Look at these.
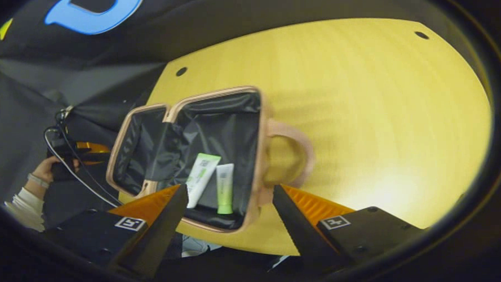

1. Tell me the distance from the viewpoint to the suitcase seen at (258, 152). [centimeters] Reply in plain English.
Roughly 23.3 cm from the viewpoint.
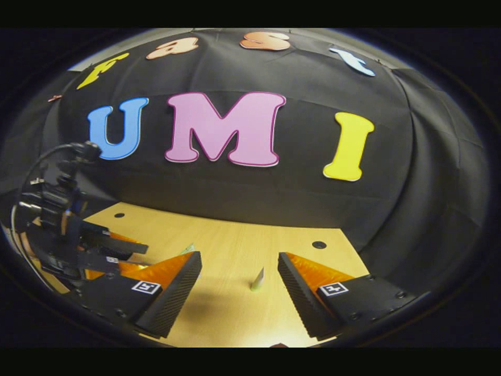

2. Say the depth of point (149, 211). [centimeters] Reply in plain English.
61.4 cm, roughly.
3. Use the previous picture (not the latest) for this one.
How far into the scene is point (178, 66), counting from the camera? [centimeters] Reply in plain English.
I'd estimate 55.4 cm.
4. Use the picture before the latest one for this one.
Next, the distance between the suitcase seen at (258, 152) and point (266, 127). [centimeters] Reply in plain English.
~5.1 cm
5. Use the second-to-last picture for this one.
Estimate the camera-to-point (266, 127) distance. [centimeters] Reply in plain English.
Roughly 25.8 cm from the viewpoint.
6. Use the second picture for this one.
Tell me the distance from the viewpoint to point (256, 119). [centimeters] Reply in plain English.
It's 42.9 cm away.
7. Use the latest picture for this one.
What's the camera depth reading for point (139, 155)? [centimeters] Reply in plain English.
Depth: 47.9 cm.
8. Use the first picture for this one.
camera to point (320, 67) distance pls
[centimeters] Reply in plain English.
32.7 cm or so.
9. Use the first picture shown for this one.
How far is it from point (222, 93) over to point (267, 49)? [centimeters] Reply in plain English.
I get 23.8 cm.
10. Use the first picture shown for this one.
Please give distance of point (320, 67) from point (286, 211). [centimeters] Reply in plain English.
35.6 cm
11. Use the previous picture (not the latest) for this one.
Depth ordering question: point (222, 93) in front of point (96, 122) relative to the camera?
Yes.
